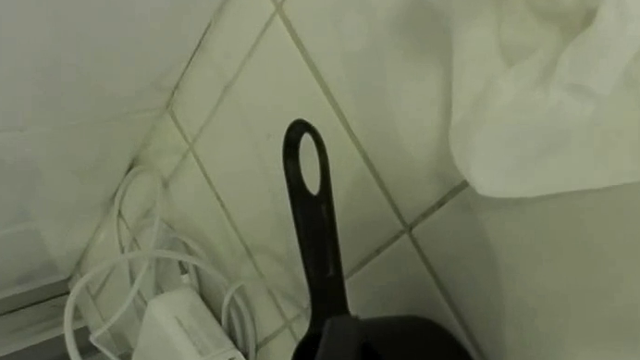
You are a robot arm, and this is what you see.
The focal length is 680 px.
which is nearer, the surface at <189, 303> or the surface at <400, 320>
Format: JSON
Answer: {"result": "surface at <400, 320>"}
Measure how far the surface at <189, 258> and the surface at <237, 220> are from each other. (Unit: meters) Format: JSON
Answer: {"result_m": 0.047}
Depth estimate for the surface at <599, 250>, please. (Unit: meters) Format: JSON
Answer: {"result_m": 0.204}
